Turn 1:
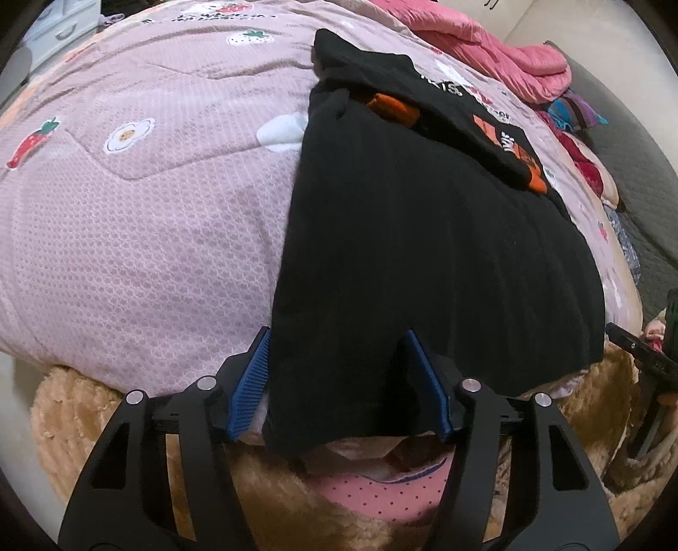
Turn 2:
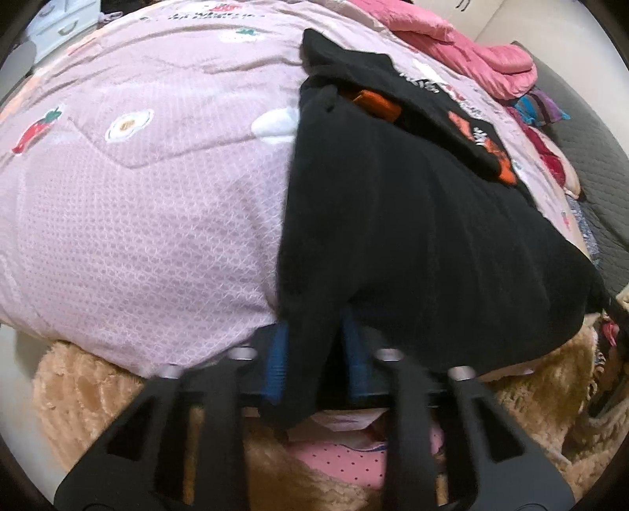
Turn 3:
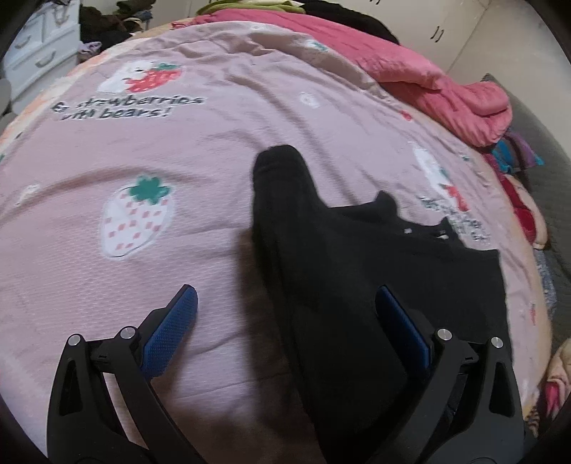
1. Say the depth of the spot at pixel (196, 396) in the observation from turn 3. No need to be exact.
0.10 meters
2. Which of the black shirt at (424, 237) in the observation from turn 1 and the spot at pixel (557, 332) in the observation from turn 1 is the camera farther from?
The spot at pixel (557, 332) in the observation from turn 1
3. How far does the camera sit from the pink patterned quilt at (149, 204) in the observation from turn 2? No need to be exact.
0.10 meters
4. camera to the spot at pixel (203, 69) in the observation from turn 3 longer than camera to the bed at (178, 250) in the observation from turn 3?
Yes
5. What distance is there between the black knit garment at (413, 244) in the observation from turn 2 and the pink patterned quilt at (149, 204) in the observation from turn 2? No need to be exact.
0.14 meters
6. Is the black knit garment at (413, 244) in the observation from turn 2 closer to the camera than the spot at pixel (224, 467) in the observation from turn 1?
No
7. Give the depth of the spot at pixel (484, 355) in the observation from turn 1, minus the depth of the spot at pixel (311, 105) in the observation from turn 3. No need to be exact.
-0.16 meters
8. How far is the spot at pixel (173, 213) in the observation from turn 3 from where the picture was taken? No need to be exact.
0.15 meters
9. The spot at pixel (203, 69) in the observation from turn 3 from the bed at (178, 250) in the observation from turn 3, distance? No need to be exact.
0.31 meters
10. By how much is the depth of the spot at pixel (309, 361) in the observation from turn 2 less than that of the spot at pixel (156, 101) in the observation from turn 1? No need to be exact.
0.03 meters
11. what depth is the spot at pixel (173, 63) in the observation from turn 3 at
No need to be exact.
0.27 meters
